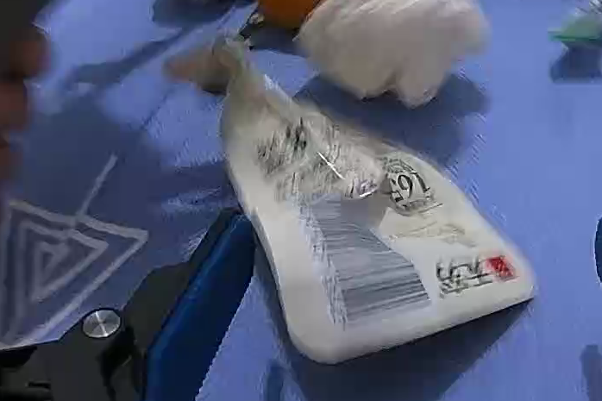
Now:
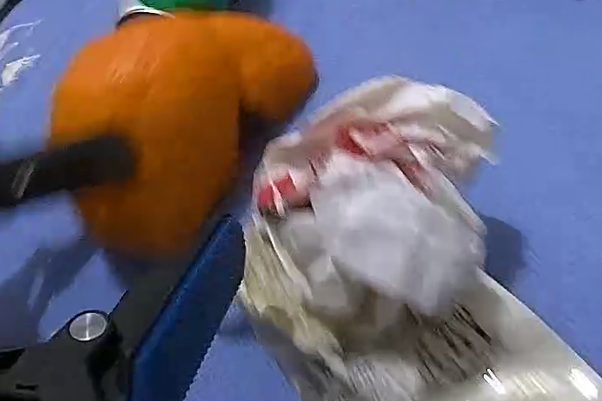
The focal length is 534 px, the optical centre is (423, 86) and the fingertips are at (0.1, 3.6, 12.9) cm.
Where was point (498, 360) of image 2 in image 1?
[436, 206]
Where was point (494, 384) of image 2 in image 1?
[432, 217]
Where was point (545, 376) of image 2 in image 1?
[471, 226]
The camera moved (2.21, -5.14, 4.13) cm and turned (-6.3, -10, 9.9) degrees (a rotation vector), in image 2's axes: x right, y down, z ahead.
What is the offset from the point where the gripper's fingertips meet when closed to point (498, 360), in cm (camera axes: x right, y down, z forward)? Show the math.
Same point in image 1: (436, 206)
Lens distortion: too large to triangulate
Depth by eye ≈ 11.5 cm
Right of the camera ≈ 1.8 cm
Down from the camera ≈ 6.6 cm
Offset = (right, down, depth) - fingertips = (1.8, 6.6, 11.5) - (0.1, 3.6, 12.9) = (1.7, 3.0, -1.4) cm
Between the fingers? no
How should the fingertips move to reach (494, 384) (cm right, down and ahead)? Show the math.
Same point in image 1: (432, 217)
Lens distortion: too large to triangulate
Depth by eye ≈ 11.1 cm
Right of the camera ≈ 1.7 cm
Down from the camera ≈ 7.0 cm
Offset = (right, down, depth) - fingertips = (1.7, 7.0, 11.1) - (0.1, 3.6, 12.9) = (1.6, 3.4, -1.8) cm
Between the fingers? no
